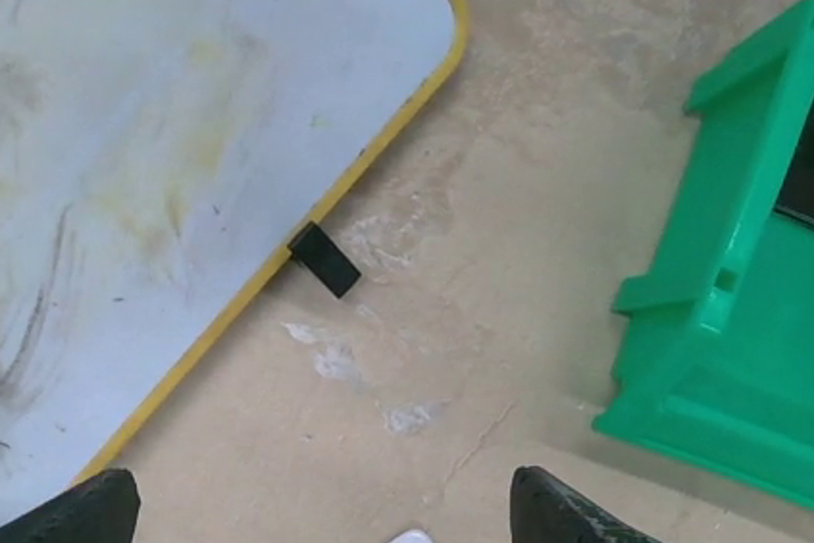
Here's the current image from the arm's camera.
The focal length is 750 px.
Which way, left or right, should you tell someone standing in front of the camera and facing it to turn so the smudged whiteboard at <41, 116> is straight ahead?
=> right
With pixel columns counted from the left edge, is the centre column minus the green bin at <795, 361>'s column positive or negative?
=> negative
